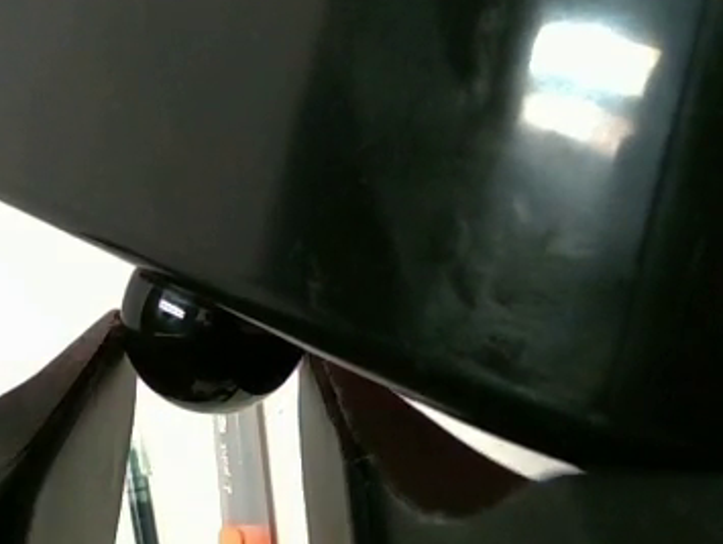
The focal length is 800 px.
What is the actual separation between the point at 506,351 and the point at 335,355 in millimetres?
23

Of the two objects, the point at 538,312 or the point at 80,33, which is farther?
the point at 80,33

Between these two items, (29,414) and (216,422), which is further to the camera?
(216,422)

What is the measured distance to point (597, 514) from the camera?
3.5cm

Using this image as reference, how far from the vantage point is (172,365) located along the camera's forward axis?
0.394ft

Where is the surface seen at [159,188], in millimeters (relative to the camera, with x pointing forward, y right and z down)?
(105, -27, -11)

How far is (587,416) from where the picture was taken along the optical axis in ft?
0.27

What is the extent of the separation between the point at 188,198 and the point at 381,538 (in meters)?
0.06

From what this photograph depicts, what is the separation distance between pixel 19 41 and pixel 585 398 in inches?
3.91

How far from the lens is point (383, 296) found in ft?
0.30

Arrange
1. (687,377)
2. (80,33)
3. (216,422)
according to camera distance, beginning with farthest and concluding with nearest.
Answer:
(216,422), (80,33), (687,377)

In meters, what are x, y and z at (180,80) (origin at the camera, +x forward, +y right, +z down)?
(0.102, -0.024, -0.025)

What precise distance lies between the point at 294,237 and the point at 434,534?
57 millimetres

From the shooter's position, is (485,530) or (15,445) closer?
(485,530)

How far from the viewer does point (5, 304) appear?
527 mm

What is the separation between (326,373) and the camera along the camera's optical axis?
0.11 m

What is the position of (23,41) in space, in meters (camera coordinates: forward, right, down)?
(0.120, -0.054, -0.037)

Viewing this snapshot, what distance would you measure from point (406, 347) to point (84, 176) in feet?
0.18

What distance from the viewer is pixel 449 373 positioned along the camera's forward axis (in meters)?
0.09

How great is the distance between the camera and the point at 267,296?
0.10 metres

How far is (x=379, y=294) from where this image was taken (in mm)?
92

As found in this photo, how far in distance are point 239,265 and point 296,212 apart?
0.01 metres

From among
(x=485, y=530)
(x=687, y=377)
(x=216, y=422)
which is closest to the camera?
(x=485, y=530)
